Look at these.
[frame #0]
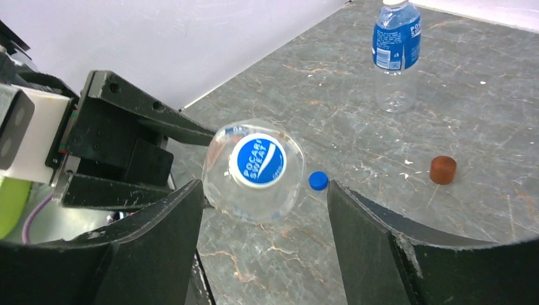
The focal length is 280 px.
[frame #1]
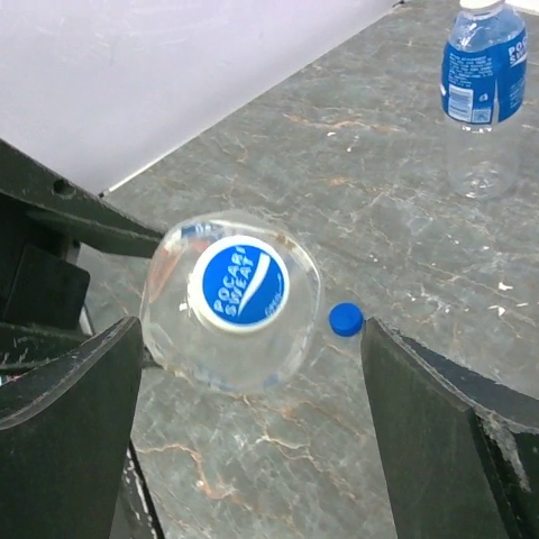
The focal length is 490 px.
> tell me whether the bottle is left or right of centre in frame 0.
right
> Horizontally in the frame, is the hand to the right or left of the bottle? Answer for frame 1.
left
